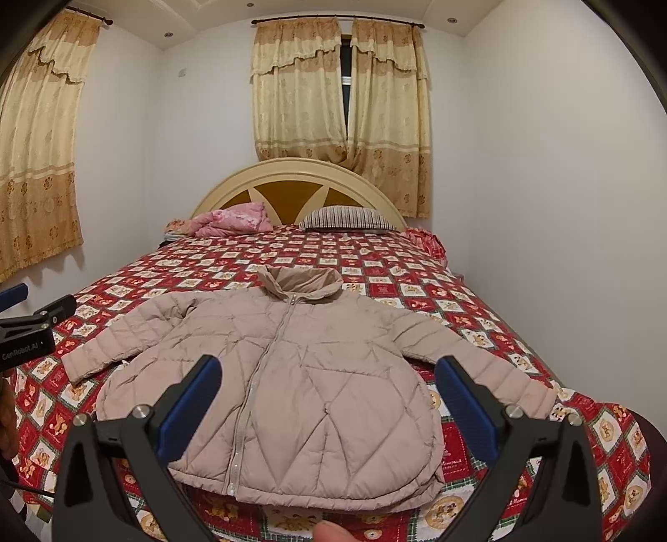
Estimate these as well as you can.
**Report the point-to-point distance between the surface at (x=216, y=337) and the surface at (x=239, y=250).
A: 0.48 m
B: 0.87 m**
B

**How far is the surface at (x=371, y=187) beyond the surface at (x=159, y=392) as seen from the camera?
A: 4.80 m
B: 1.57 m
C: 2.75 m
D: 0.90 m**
B

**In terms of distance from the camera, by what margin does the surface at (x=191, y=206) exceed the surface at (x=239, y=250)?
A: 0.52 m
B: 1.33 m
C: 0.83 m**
C

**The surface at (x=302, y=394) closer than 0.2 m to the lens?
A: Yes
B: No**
B

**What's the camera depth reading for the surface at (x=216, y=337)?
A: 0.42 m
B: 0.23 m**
A

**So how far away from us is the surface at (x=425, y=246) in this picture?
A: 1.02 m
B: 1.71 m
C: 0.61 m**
B

